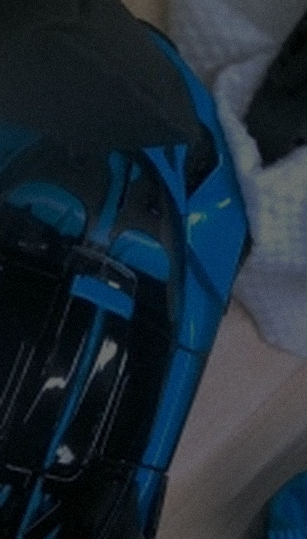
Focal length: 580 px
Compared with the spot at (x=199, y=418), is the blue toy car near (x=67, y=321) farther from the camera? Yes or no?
No

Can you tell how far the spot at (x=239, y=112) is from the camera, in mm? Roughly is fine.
About 138 mm

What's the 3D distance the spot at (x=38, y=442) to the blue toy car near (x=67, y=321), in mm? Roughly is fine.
About 19 mm

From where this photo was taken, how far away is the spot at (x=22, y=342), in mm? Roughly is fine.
About 88 mm

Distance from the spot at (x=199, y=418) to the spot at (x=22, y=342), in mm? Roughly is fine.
About 67 mm

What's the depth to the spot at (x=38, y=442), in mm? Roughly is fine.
About 86 mm

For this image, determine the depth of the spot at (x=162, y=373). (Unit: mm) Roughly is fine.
About 107 mm

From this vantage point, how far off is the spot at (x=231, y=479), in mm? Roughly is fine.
About 144 mm

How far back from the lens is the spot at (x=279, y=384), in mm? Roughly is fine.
About 155 mm

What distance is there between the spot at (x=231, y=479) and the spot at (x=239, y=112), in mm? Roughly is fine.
About 92 mm

